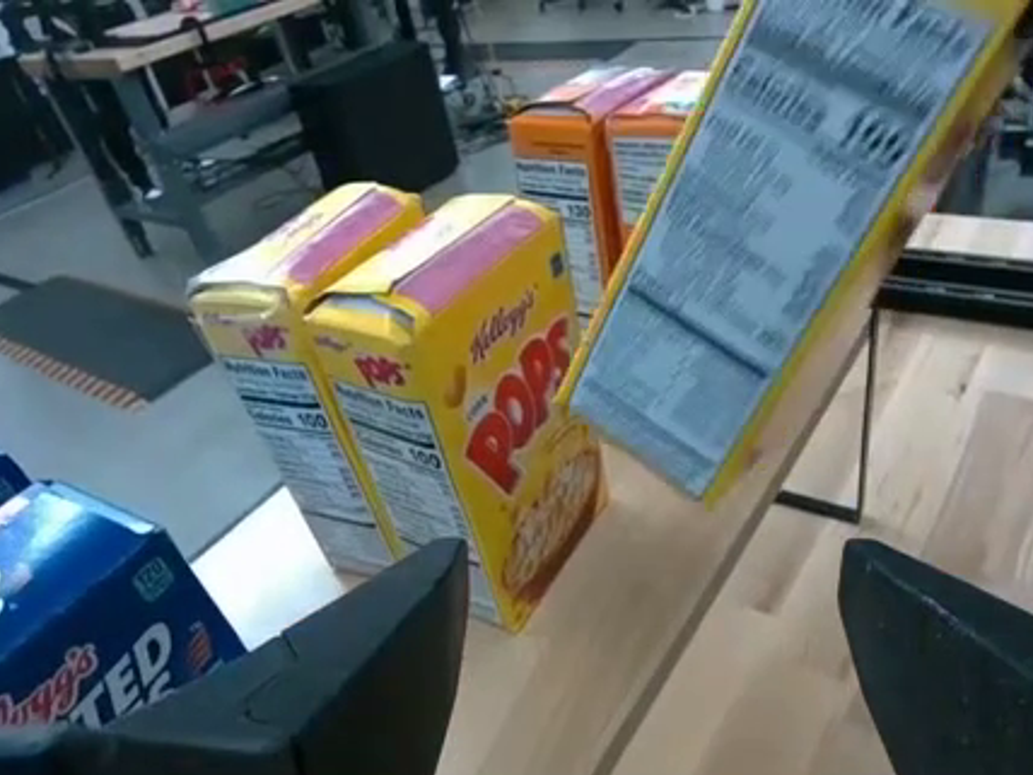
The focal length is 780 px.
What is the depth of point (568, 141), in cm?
30.8
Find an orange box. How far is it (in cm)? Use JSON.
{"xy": [558, 124], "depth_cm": 30.7}
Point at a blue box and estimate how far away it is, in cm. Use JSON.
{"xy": [49, 624], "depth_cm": 13.3}
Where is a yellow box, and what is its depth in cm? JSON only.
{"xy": [447, 324], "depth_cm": 20.4}
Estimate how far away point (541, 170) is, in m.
0.323
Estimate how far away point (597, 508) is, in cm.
30.2
